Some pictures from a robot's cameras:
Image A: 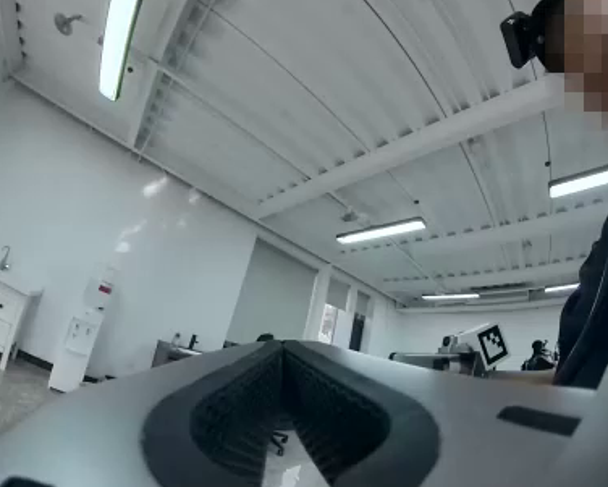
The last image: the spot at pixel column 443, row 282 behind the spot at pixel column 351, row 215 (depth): 1.29m
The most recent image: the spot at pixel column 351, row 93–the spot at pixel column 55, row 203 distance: 3.24m
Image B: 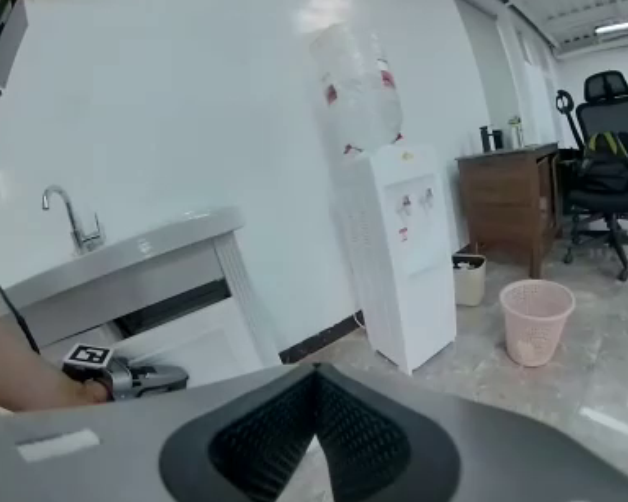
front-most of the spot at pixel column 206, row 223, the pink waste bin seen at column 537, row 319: the spot at pixel column 206, row 223
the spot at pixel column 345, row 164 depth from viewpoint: 0.83m
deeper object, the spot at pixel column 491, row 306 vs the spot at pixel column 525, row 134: the spot at pixel column 525, row 134
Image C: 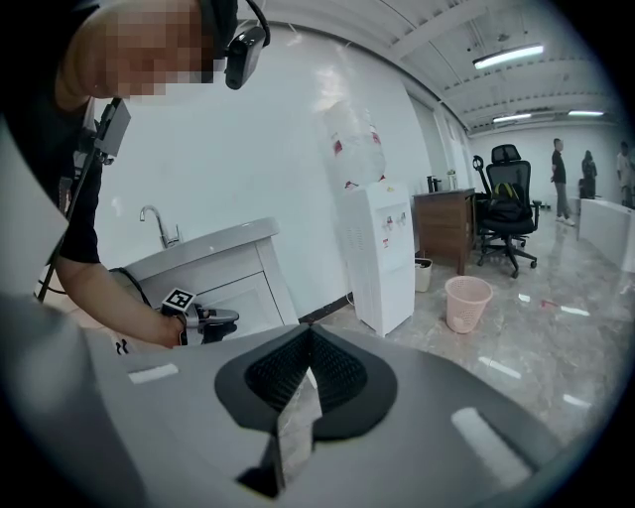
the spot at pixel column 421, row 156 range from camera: 1.46m
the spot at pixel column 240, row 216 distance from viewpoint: 0.79m
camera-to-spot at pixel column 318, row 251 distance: 1.03m
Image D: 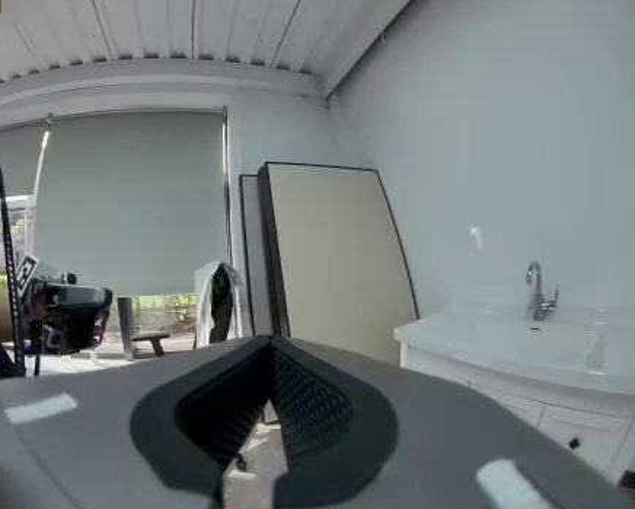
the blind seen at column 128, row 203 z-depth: 1.31m
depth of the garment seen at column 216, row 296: 1.12m
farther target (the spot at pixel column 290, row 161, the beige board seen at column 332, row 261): the spot at pixel column 290, row 161
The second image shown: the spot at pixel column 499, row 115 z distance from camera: 1.98m
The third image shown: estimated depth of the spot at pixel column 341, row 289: 1.17m
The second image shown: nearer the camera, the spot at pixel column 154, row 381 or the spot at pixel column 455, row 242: the spot at pixel column 154, row 381
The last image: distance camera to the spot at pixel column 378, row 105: 1.56m
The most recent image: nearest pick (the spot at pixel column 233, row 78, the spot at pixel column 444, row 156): the spot at pixel column 444, row 156
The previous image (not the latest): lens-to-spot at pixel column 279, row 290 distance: 0.46m
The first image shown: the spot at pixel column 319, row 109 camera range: 1.86m
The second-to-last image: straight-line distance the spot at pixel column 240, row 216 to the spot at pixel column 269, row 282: 0.53m
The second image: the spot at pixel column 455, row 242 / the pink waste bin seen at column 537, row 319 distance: 1.08m
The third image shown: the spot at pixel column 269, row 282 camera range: 0.44m
